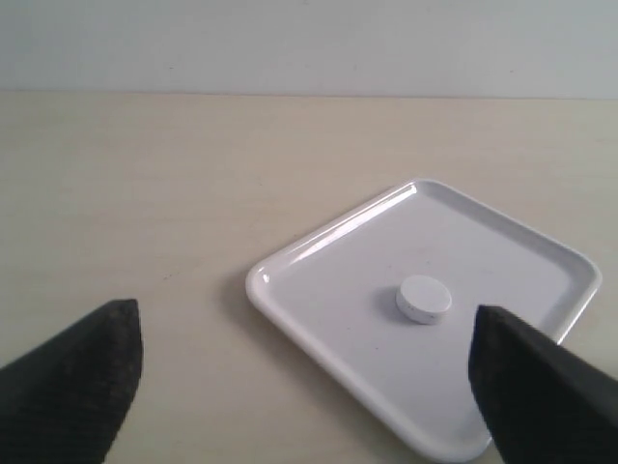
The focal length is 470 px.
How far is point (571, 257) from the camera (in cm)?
43.1
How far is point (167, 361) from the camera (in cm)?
31.1
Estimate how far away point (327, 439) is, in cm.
27.9
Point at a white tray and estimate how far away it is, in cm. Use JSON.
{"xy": [483, 246], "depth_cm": 43.9}
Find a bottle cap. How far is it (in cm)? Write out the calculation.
Pixel: (424, 299)
Endpoints: (401, 285), (444, 313)
Span in the image = sqrt((444 - 401)**2 + (313 - 285)**2) = 51 px
True span ~ 3.8 cm
Depth = focal length * true span / span in the image = 470 * 3.8 / 51 = 35.0 cm
